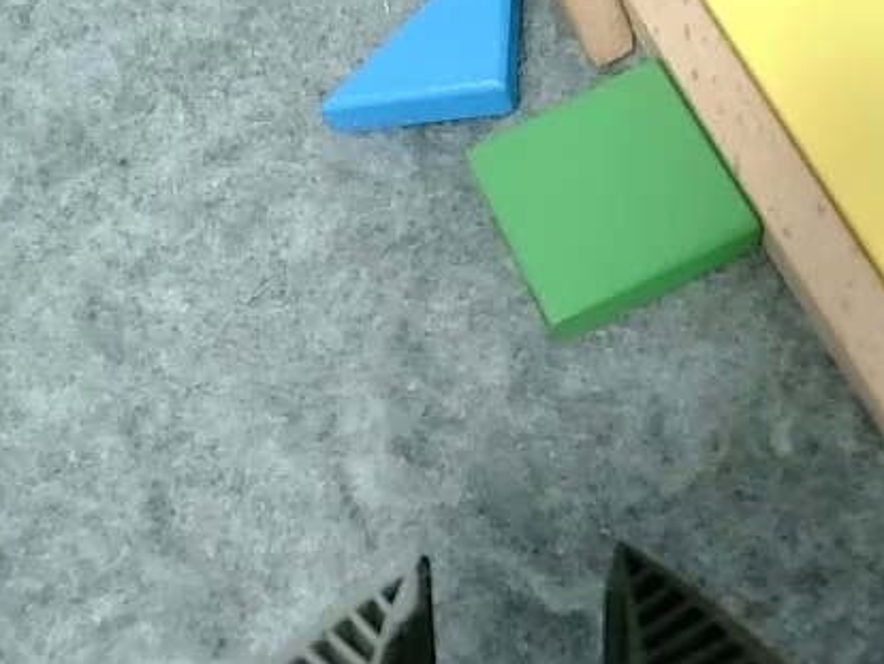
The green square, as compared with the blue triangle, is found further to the right in the image.
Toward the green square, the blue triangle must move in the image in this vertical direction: down.
